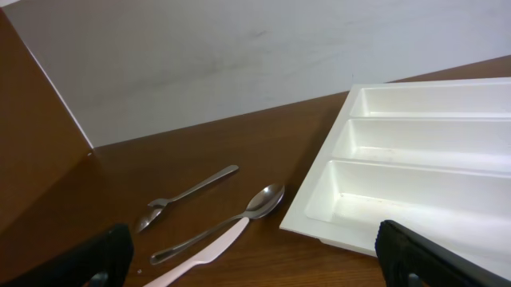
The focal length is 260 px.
If a scanner read this picture from top to bottom, which of the stainless-steel spoon near column 267, row 198 or the pale plastic knife near column 208, row 254 would get scanned first?
Answer: The stainless-steel spoon
Starting a slow upward pan at the bottom of the picture, which would a viewer see before the other: the pale plastic knife near column 208, row 254 or the stainless-steel spoon near column 267, row 198?
Answer: The pale plastic knife
From the camera's view, which side of the gripper is the pale plastic knife near column 208, row 254 on, right or left?
Answer: Left
